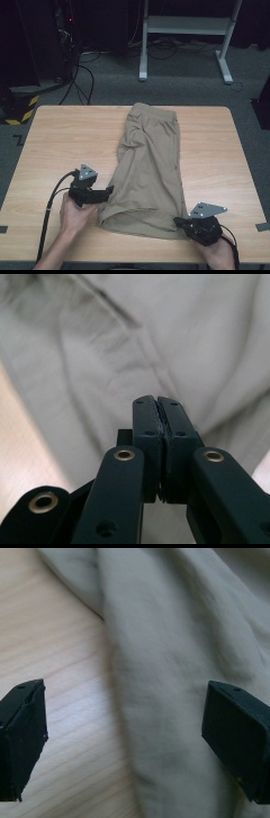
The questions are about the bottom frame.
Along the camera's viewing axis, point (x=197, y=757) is twelve centimetres out.
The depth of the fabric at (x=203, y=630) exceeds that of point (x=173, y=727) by five centimetres.
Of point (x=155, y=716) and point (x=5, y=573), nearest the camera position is point (x=155, y=716).
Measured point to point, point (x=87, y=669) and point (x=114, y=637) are three centimetres apart.
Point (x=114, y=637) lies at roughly seventeen centimetres from the camera.
